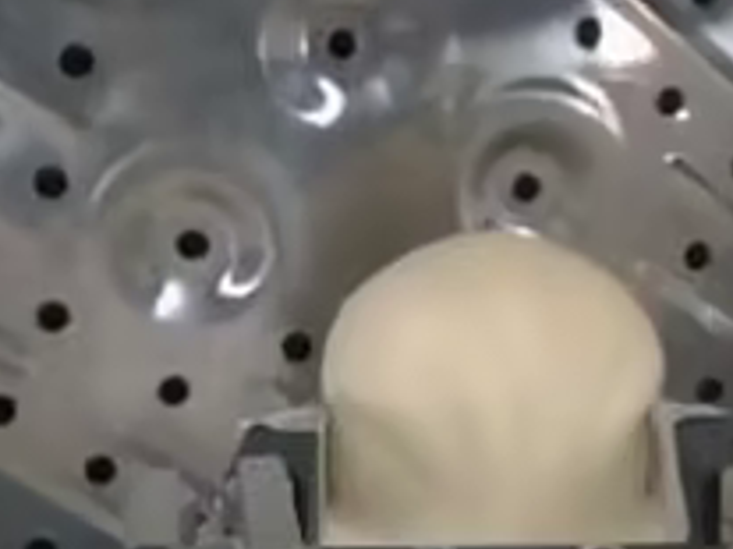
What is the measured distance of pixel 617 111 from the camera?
250 mm

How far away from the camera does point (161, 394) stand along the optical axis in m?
0.257

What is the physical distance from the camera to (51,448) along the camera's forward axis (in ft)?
0.837

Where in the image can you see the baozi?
(490, 377)

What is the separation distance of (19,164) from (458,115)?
9.0cm

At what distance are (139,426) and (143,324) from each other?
23 millimetres

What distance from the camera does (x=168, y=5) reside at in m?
0.230

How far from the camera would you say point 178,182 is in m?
0.242

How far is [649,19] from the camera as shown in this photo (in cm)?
24.5

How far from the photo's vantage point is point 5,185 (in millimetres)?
238

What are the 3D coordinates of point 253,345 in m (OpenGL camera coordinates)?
(-0.024, -0.015, -0.255)

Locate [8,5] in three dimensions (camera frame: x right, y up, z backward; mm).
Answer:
(-69, 52, -226)

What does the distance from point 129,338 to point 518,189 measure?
3.50 inches

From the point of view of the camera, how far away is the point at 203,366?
0.255m
